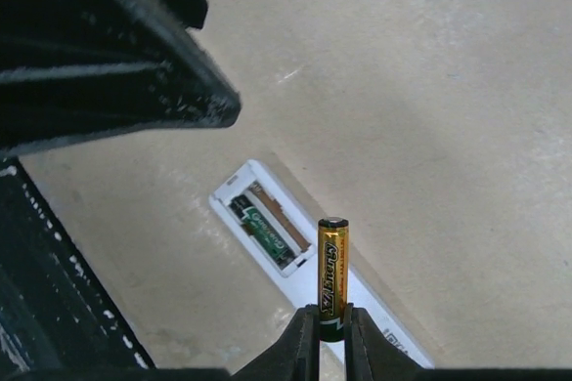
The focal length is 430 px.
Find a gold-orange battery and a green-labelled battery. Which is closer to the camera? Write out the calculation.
Gold-orange battery: at (332, 226), depth ≈ 13.6 cm
Green-labelled battery: at (260, 230), depth ≈ 22.6 cm
Comparison: 13.6 < 22.6
Answer: gold-orange battery
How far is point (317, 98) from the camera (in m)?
0.240
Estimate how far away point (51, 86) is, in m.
0.105
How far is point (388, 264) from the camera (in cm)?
23.6
